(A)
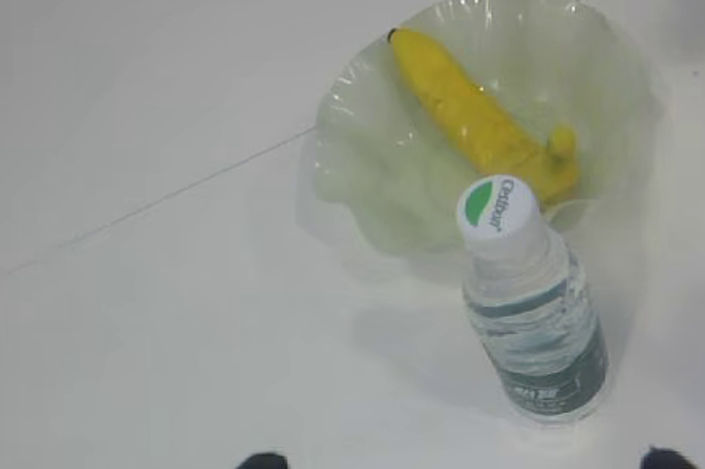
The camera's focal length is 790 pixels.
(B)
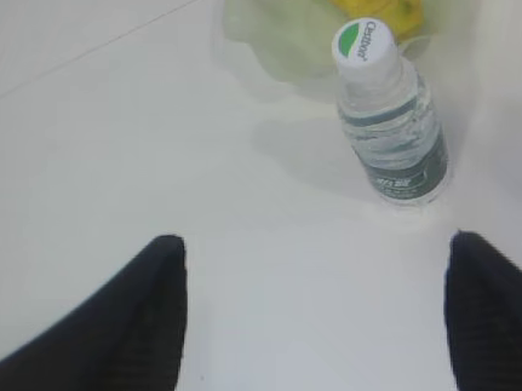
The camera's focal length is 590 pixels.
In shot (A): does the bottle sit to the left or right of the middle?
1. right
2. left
1

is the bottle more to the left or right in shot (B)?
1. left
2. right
2

